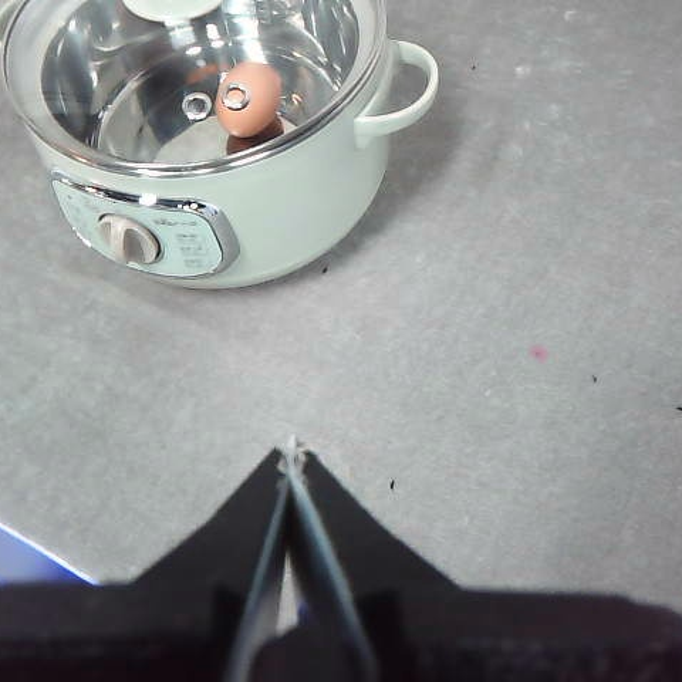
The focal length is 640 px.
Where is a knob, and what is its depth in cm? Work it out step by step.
Pixel: (132, 242)
Edge pixels: (104, 240), (157, 240)
Size in the image = 157 - 104 = 53 px
Actual size ≈ 3.3 cm
Distance from the camera = focal length · actual size / size in the image = 640 · 3.3 / 53 = 39.8 cm
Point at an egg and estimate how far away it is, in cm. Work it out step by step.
Pixel: (249, 95)
Edge pixels: (241, 136), (255, 62)
Size in the image = √((255 - 241)² + (136 - 62)²) = 75 px
Actual size ≈ 4.8 cm
Distance from the camera = focal length · actual size / size in the image = 640 · 4.8 / 75 = 41.0 cm
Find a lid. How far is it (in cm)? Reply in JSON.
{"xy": [117, 88], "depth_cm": 46.7}
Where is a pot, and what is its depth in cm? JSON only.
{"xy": [198, 206], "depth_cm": 36.6}
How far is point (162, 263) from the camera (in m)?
0.407
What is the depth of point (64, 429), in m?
0.431
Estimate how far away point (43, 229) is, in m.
0.510
